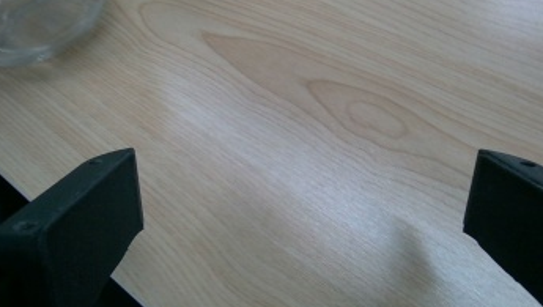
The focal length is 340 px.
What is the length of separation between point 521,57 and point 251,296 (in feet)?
0.502

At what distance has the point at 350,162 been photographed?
0.432 feet

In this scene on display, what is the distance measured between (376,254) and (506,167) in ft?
0.178

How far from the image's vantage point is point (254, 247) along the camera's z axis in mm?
119

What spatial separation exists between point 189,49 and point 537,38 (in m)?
0.161

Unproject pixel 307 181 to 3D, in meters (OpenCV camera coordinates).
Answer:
(0.014, 0.011, 0.129)

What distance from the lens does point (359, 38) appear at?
15.9cm

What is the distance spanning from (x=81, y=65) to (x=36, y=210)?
12.1 cm

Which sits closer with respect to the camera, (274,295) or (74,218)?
(74,218)

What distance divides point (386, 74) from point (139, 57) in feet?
0.375

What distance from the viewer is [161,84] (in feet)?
0.500

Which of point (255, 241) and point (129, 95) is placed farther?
point (129, 95)

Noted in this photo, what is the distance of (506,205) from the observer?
0.076 m

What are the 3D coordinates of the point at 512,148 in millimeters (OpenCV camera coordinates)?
(93, -2, 131)

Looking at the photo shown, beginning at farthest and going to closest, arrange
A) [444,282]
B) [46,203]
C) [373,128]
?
[373,128]
[444,282]
[46,203]

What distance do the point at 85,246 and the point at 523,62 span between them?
0.179 meters

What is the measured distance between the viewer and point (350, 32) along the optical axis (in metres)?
0.161

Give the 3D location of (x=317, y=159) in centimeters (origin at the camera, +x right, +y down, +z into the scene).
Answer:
(1.8, 0.2, 13.3)

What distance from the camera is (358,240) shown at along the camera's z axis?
0.390 feet

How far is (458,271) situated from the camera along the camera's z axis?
0.113 meters

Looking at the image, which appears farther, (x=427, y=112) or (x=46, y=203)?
(x=427, y=112)

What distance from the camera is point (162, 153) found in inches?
5.39

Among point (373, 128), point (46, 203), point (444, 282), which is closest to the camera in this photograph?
point (46, 203)
